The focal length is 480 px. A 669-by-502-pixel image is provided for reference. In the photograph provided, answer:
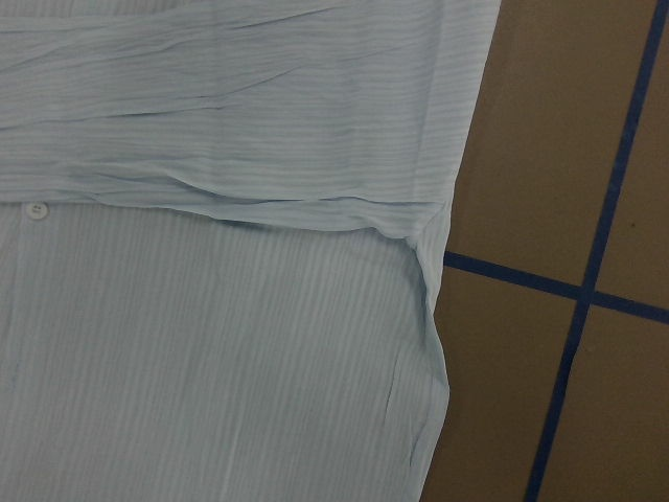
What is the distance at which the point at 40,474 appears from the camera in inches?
12.18

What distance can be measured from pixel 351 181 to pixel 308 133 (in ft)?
0.141

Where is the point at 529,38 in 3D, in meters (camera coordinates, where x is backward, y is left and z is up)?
(-0.334, -0.134, 0.146)

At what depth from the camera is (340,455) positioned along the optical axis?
0.327 metres

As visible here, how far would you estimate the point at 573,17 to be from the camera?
33.6 cm

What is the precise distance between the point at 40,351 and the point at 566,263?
1.169 feet

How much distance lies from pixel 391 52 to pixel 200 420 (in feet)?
0.902

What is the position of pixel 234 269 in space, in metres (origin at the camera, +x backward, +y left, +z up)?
(-0.316, 0.066, -0.013)

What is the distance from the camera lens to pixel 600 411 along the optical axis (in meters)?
0.343

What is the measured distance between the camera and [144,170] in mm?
309

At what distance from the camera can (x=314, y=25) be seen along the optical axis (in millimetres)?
320

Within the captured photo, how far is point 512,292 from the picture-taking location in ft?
1.105

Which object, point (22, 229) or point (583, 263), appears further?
point (583, 263)

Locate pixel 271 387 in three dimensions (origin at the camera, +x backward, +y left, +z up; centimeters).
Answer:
(-32.1, 4.3, -9.2)

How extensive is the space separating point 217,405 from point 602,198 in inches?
11.82

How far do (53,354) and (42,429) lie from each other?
0.161ft

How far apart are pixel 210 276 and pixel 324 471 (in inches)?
5.97

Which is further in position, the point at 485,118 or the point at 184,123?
the point at 485,118

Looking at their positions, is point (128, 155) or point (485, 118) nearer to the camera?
point (128, 155)

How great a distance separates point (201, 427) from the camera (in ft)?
1.040

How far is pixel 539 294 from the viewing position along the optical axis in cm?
33.8
